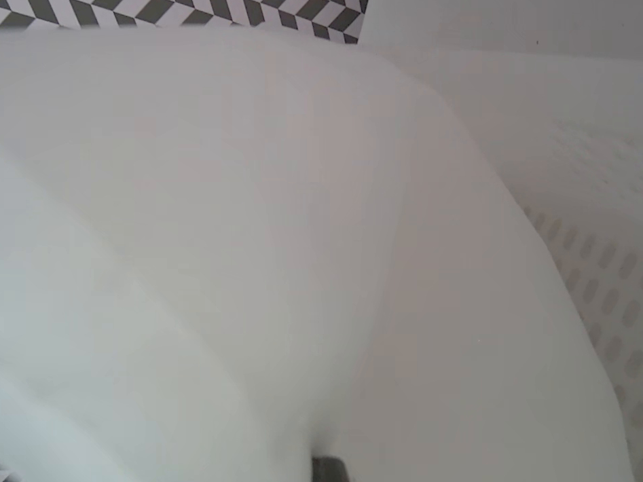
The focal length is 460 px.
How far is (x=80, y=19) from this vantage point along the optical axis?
1.311ft

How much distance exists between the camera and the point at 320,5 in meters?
0.490

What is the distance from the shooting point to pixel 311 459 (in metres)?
0.089

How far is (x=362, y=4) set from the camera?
504 mm

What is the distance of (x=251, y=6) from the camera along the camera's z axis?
0.462 m

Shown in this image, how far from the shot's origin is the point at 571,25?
0.248 meters

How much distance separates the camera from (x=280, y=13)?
1.568 ft
